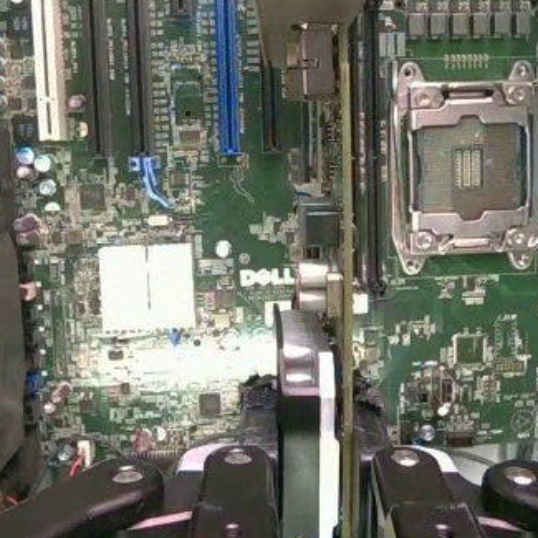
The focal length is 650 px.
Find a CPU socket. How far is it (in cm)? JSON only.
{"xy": [465, 138], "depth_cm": 31.6}
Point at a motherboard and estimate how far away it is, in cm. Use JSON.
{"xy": [177, 174], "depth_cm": 31.2}
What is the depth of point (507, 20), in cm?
31.1
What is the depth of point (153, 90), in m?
0.31
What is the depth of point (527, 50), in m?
0.32
